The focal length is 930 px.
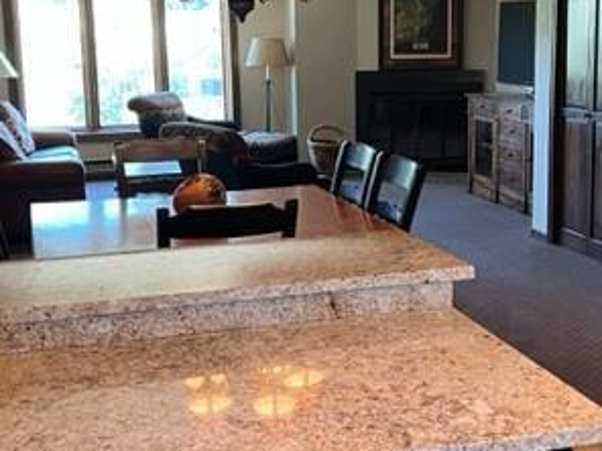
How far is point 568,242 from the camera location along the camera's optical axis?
6.12m

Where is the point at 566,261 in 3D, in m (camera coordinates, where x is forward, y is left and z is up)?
(5.81, -1.67, -0.22)

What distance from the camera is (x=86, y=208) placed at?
12.5 feet

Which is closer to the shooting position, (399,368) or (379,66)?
(399,368)

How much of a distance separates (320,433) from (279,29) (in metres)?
8.72

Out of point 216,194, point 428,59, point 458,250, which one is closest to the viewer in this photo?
point 216,194

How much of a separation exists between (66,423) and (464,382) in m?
0.64

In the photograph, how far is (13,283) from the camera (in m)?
1.90

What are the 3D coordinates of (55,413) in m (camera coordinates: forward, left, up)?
(1.48, 0.38, -0.29)

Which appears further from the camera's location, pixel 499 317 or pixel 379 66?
pixel 379 66

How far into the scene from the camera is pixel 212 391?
1.55 meters

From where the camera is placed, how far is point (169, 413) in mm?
1471

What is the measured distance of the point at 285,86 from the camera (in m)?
9.81

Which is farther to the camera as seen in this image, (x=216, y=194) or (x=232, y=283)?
(x=216, y=194)

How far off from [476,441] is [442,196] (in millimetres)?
6922

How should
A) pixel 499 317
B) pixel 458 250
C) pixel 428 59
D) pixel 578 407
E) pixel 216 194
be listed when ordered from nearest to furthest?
1. pixel 578 407
2. pixel 216 194
3. pixel 499 317
4. pixel 458 250
5. pixel 428 59

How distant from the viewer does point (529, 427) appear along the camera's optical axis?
139 centimetres

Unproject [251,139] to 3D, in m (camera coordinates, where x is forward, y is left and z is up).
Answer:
(8.15, 0.44, 0.76)

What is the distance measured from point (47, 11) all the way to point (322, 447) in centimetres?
880

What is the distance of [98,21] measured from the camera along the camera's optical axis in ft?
31.2

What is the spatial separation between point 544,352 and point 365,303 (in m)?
2.58

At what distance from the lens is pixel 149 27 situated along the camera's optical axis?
380 inches

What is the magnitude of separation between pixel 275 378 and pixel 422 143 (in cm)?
804
